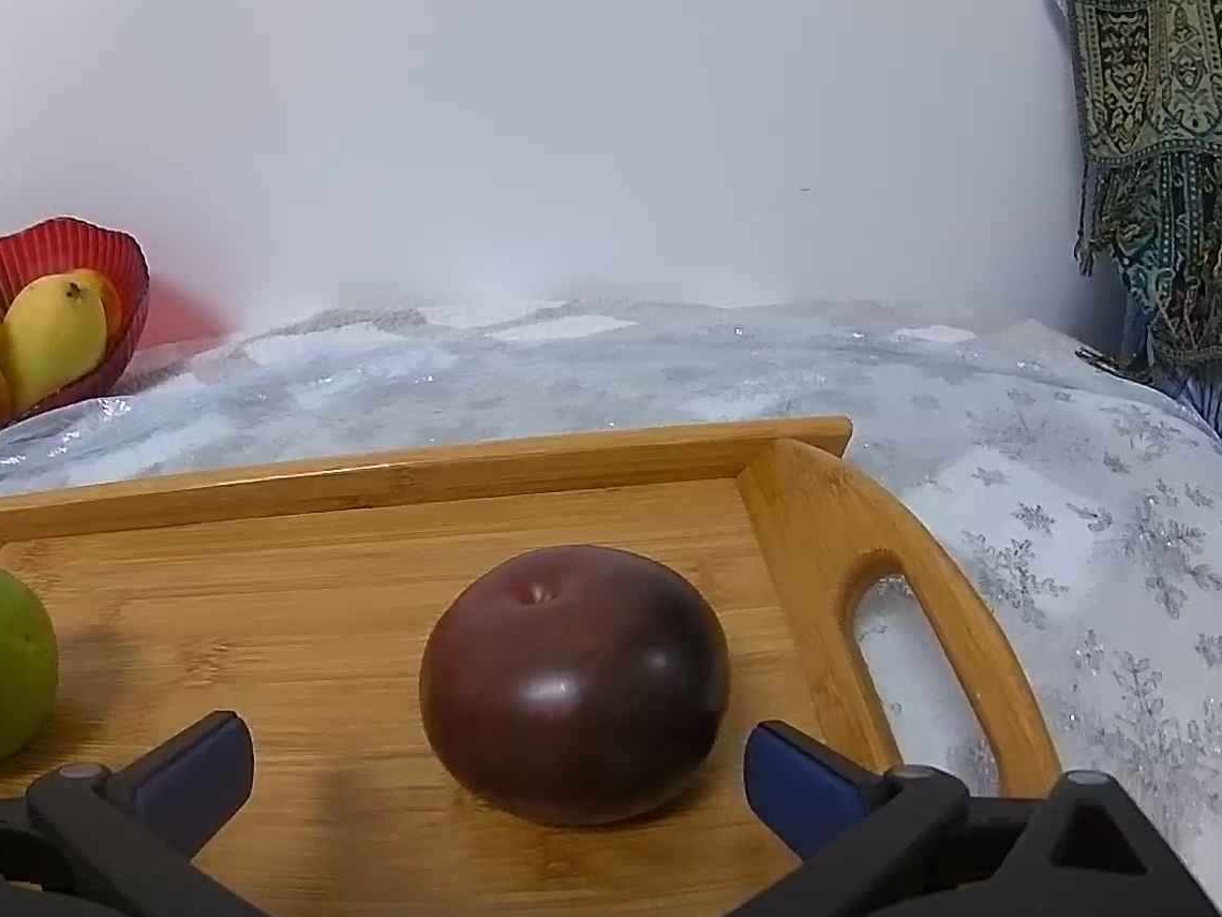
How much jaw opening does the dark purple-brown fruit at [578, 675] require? 64 mm
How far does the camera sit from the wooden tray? 246 mm
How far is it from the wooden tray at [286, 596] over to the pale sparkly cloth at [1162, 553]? 314 mm
